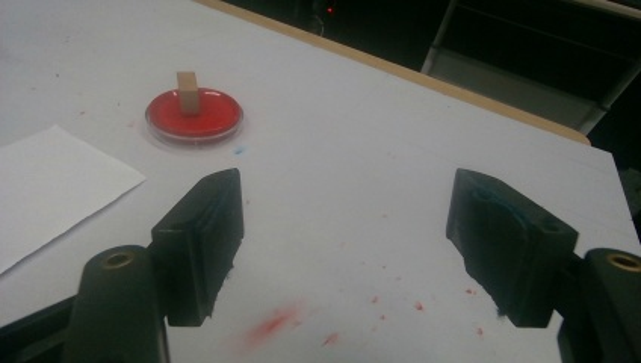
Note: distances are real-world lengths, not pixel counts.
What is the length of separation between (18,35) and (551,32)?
1.697 m

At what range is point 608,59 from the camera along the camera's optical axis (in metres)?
1.336

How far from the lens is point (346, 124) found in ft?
1.105

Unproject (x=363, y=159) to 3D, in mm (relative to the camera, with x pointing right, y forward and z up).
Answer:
(39, 298, 20)

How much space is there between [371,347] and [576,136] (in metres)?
0.456

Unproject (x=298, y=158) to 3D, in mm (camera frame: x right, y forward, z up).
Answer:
(-18, 284, 20)

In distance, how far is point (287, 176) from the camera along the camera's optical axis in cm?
26.4

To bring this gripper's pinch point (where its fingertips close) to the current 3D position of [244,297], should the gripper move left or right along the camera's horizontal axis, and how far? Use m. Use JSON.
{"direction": "left", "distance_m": 0.051}

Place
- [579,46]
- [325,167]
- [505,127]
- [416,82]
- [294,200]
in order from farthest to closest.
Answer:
[579,46]
[416,82]
[505,127]
[325,167]
[294,200]

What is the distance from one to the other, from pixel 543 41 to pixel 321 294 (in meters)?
1.661

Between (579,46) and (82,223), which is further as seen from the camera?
(579,46)

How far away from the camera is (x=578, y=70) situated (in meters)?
1.394

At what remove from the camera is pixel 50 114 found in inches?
10.62

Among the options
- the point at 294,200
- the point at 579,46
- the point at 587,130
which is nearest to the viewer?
the point at 294,200

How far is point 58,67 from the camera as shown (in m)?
0.324

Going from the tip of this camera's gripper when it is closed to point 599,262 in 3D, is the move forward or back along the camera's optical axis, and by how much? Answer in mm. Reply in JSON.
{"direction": "back", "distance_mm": 52}

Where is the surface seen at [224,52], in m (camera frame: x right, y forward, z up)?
(-0.121, 0.417, 0.164)

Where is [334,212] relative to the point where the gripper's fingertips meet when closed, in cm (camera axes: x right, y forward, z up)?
(0.2, 13.1, -1.7)

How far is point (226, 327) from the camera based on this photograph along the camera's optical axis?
169 mm

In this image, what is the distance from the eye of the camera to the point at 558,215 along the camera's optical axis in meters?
0.291

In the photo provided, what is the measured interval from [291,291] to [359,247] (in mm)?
57

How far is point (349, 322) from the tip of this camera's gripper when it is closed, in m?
0.101

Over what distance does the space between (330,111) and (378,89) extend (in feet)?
0.315

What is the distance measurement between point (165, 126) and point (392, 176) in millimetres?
192

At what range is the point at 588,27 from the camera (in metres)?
1.302

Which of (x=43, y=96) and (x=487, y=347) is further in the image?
(x=43, y=96)

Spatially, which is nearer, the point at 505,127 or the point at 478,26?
the point at 505,127
